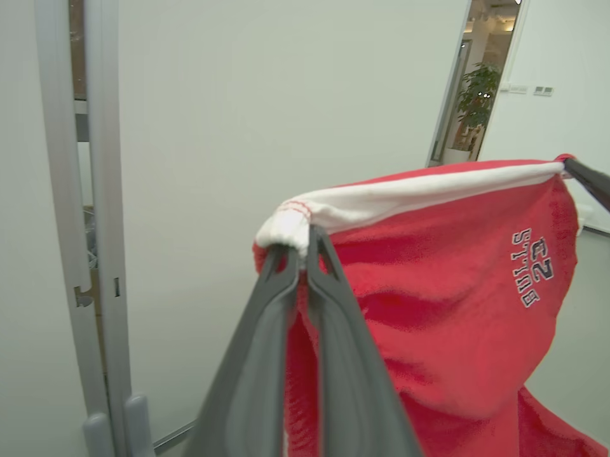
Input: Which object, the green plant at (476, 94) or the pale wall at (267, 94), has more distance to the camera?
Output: green plant
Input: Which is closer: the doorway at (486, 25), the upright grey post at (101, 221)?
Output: upright grey post
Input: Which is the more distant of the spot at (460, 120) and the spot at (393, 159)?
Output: spot at (460, 120)
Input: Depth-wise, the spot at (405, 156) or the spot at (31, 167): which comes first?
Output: spot at (31, 167)
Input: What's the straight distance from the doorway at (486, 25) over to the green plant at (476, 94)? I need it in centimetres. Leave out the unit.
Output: 80.6
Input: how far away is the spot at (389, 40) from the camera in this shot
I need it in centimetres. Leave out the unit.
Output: 73.6
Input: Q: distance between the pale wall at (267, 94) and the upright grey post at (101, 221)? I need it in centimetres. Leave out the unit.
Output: 34.6
